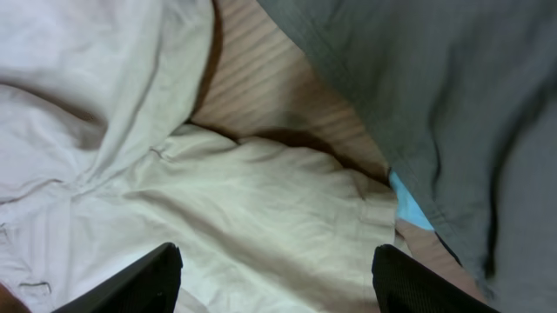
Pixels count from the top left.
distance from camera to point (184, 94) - 25 centimetres
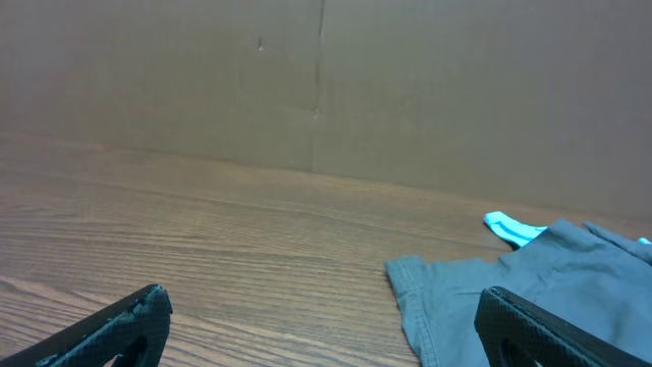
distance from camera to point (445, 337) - 30 centimetres
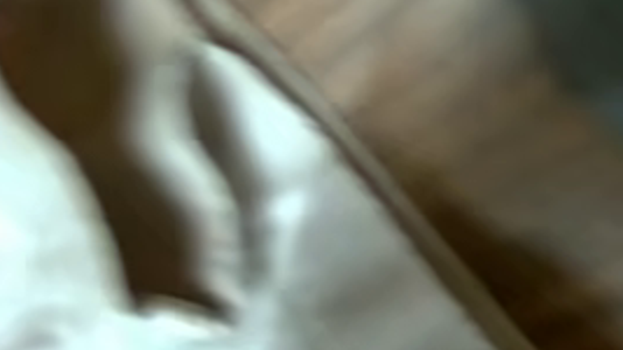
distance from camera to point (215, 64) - 16 centimetres
